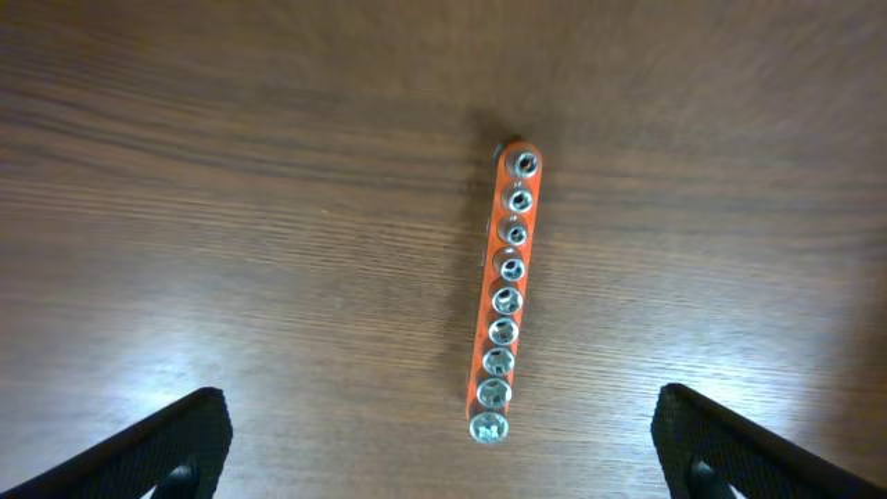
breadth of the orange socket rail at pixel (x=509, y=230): 0.017 m
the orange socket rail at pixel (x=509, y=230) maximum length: 0.123 m
